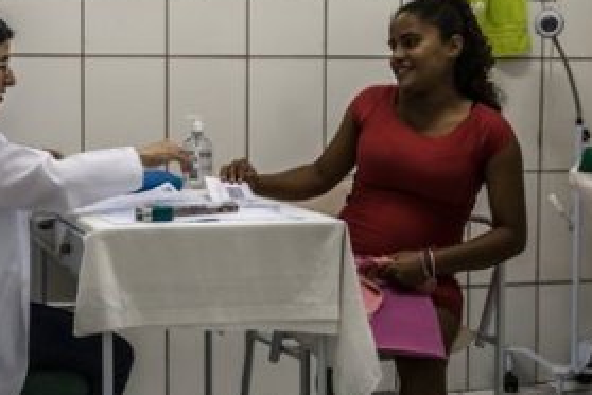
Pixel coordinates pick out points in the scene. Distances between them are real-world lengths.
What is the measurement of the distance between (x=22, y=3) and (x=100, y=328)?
1.47 m

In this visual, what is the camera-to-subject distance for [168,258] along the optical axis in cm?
223

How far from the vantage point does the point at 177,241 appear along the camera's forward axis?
2.23 meters

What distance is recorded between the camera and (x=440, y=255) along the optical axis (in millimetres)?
2652

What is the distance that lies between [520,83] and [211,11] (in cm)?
106

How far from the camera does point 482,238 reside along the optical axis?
268 cm

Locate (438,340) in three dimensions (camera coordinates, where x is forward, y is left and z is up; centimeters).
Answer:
(258, -30, -30)

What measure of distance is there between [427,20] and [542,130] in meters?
1.31

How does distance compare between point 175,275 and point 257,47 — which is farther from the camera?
point 257,47

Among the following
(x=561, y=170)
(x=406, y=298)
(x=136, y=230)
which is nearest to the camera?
(x=136, y=230)

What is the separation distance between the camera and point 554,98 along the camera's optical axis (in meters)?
3.96

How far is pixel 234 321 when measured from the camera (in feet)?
7.44

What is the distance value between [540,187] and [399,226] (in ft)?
4.32

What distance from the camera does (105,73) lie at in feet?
11.3

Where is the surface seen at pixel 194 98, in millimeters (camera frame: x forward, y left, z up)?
(3531, 303, 294)

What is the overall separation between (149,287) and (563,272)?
7.10 ft

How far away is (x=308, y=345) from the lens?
2.51 m

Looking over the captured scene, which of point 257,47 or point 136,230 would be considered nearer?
point 136,230

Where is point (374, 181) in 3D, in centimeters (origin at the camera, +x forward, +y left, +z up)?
(285, -18, 4)

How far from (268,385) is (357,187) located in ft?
3.35

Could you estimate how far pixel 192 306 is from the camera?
7.39ft

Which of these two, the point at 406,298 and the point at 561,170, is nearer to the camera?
the point at 406,298

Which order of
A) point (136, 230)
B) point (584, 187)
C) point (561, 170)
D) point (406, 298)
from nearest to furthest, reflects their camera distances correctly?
point (136, 230)
point (406, 298)
point (584, 187)
point (561, 170)
